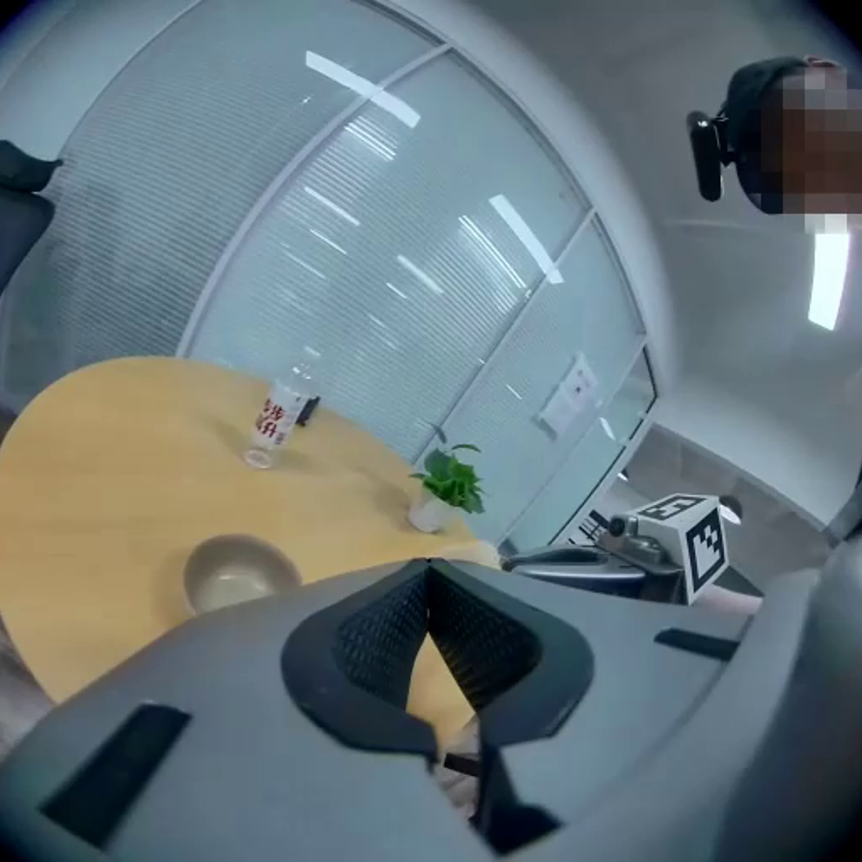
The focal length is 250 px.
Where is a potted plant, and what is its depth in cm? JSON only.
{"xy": [452, 484], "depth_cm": 53.4}
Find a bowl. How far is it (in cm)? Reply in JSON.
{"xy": [228, 569], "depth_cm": 21.5}
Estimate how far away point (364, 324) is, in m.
0.899
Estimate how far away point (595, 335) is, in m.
1.300
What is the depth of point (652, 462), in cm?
266.6
